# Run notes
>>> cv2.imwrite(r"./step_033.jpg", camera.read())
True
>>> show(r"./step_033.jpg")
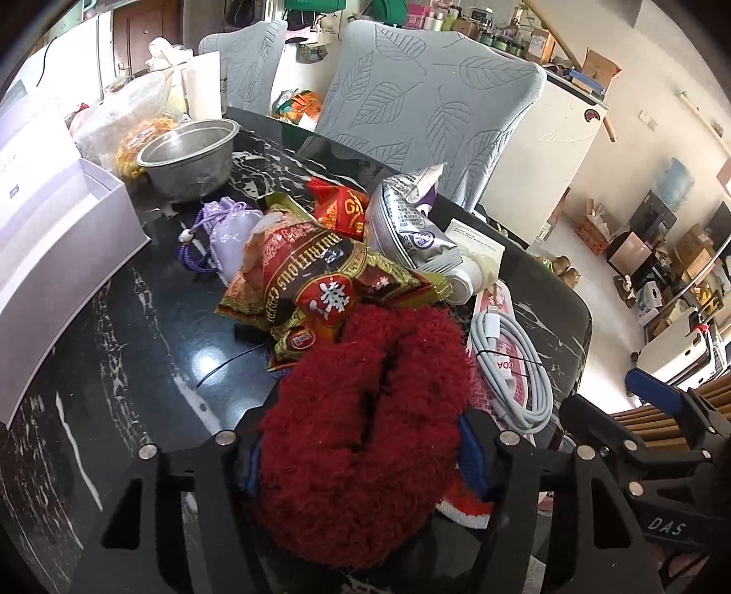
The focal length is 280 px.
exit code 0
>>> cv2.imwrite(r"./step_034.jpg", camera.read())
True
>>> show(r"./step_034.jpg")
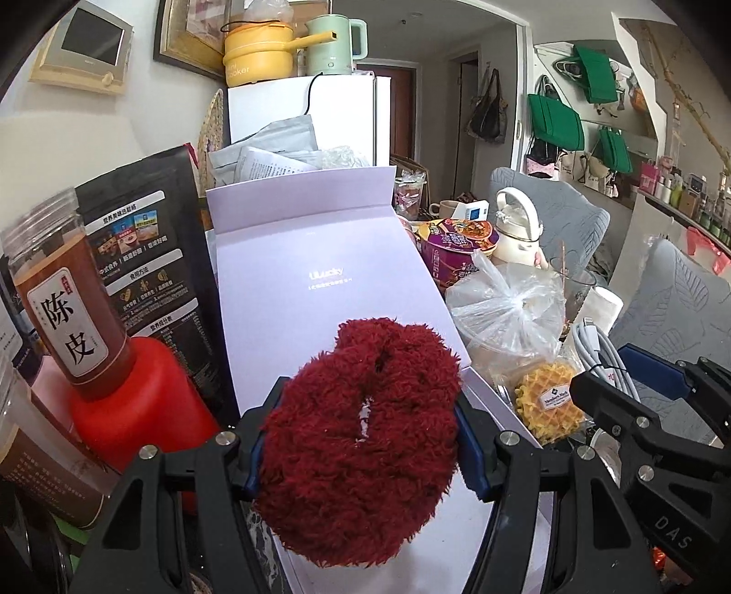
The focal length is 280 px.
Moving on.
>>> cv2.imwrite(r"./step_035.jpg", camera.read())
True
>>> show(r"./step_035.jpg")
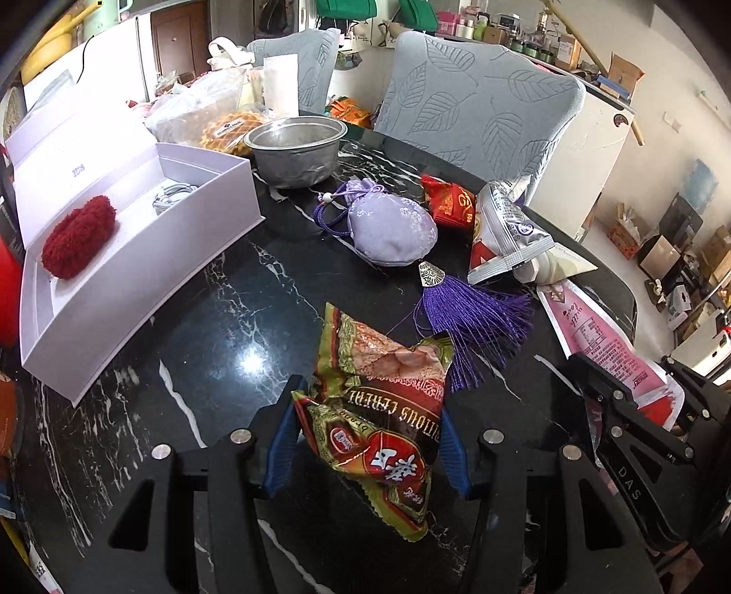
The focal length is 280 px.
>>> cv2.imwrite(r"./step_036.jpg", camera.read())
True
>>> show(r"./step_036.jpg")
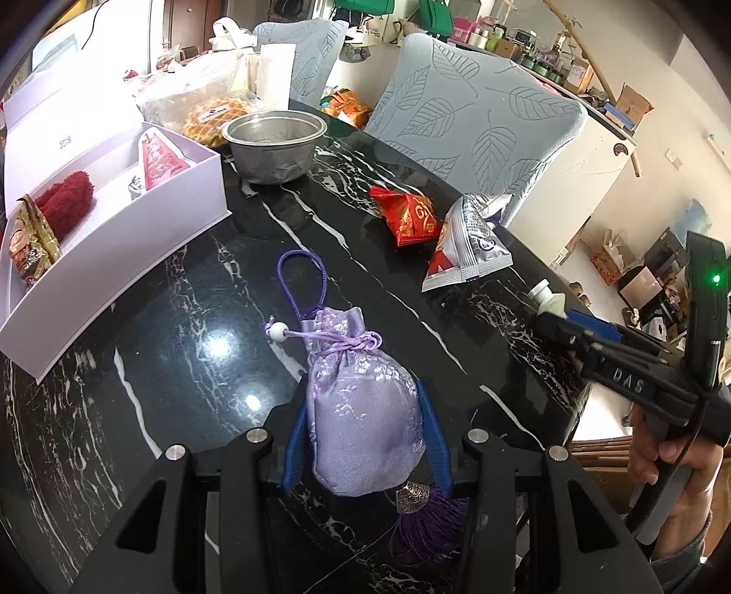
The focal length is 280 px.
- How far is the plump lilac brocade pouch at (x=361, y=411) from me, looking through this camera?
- 0.087 meters
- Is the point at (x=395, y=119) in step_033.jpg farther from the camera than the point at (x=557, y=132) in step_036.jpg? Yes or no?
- Yes
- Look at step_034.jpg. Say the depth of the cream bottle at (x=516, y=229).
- 0.388 meters
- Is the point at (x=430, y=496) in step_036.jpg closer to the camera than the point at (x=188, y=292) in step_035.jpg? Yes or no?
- Yes
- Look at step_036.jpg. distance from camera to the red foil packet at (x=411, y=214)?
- 0.203 meters
